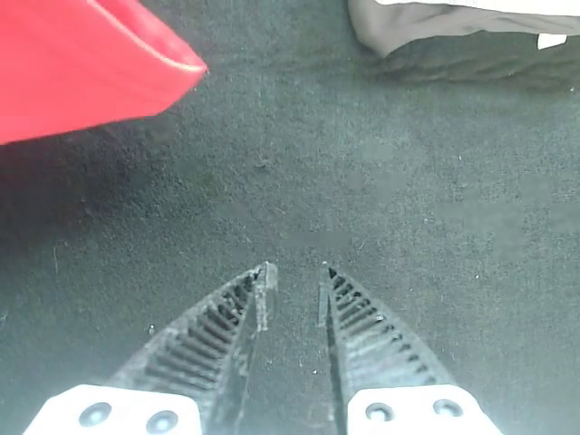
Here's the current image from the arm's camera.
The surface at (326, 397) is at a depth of 21.1 cm.
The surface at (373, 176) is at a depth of 21.3 cm.
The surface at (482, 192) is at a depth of 21.4 cm.
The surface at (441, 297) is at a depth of 21.3 cm.
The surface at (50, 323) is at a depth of 21.0 cm.
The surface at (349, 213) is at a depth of 21.3 cm.
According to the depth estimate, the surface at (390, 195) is 21.3 cm from the camera.
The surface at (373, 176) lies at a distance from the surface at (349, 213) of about 2.3 cm.
